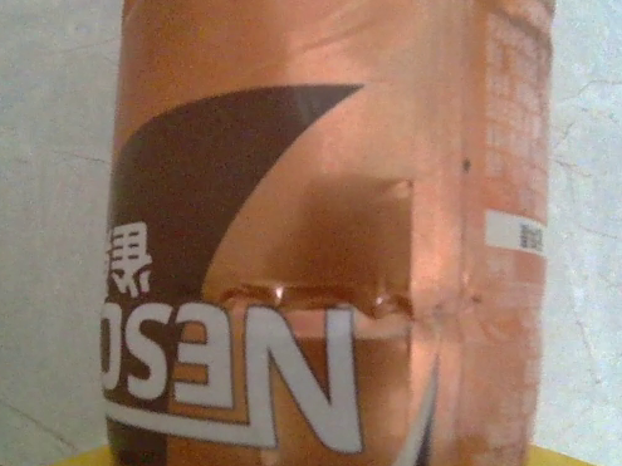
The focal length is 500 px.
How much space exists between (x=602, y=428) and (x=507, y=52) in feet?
0.26

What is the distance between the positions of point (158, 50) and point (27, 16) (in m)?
0.08

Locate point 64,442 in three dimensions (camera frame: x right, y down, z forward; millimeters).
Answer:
(-48, 41, 92)

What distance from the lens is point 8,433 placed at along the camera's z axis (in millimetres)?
92

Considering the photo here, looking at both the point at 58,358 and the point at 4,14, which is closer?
the point at 58,358

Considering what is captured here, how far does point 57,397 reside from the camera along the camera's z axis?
0.310 feet

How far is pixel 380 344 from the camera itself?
5.2 centimetres

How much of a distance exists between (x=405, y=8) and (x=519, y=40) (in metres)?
0.02

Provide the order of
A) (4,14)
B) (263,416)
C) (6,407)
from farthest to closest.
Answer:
(4,14) > (6,407) > (263,416)

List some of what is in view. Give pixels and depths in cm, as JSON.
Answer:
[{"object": "plastic bottle", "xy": [328, 209], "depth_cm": 5.4}]

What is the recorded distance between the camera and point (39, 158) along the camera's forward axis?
0.355 feet

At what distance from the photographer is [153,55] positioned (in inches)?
2.52

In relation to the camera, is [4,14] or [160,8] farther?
[4,14]

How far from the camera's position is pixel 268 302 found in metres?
0.05

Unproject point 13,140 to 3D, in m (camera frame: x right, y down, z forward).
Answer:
(-0.066, -0.021, 0.109)

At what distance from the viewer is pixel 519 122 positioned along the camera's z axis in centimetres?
6.5

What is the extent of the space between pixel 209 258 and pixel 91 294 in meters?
0.06

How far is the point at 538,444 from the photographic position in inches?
3.74
